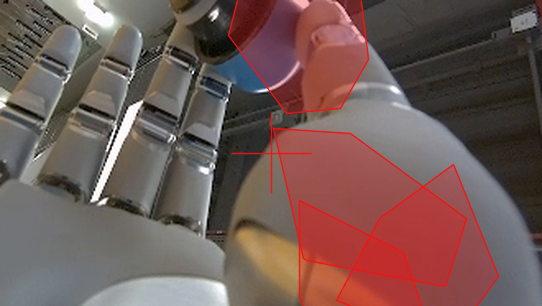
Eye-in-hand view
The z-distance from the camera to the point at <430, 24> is 2.93 m.
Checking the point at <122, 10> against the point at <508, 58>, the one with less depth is the point at <508, 58>.
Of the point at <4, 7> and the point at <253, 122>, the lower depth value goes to the point at <253, 122>.
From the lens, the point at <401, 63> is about 3.35 m away.
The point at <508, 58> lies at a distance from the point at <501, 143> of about 0.60 m.
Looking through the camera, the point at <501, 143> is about 3.07 m away.
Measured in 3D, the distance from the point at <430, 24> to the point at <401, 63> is 0.46 m.
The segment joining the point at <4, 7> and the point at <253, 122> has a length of 4.12 m.
